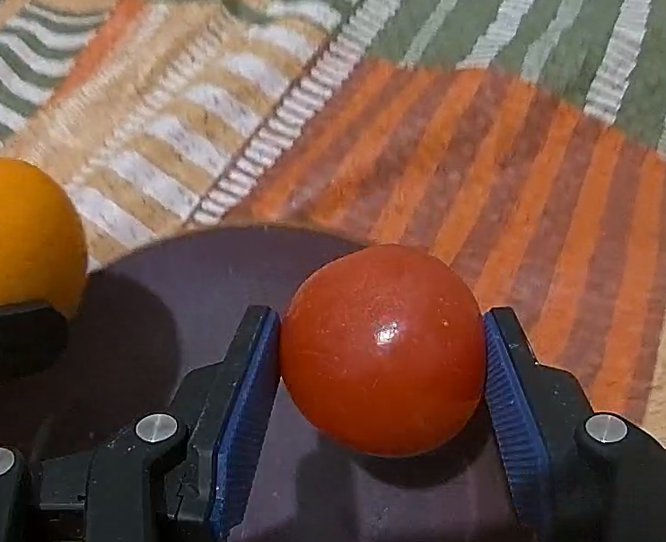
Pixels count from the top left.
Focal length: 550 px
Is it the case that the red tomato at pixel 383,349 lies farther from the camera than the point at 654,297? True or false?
false
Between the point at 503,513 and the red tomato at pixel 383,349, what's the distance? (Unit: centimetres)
6.2cm
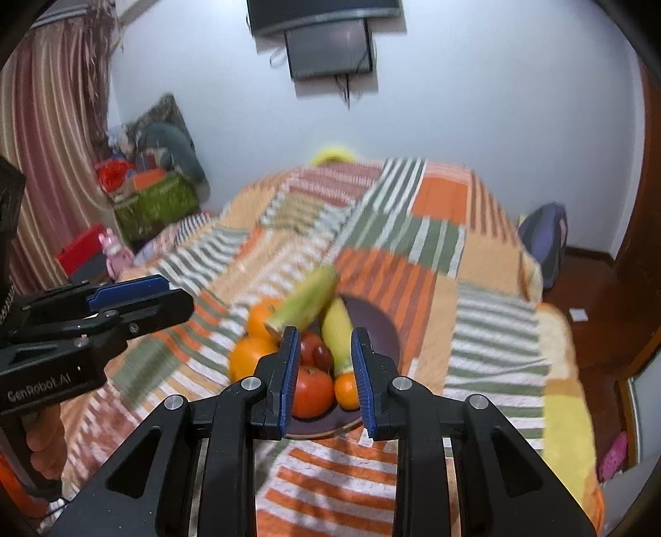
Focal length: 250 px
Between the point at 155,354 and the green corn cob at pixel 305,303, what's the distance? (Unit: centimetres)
22.4cm
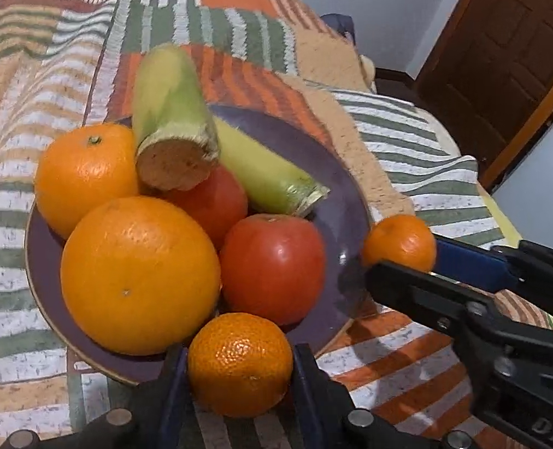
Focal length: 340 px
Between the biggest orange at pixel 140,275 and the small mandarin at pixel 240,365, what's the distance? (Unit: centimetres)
4.5cm
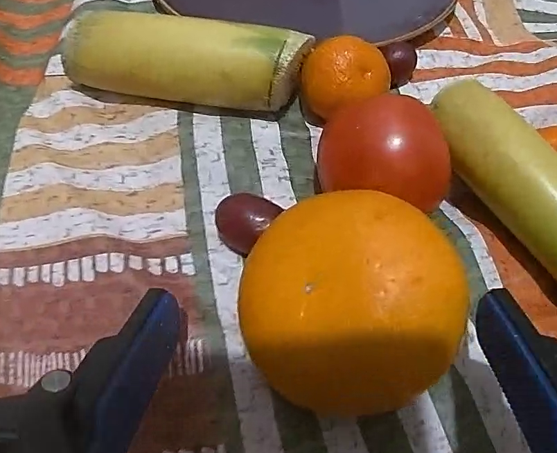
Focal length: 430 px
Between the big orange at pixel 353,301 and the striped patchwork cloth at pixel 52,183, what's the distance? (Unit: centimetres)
13.2cm
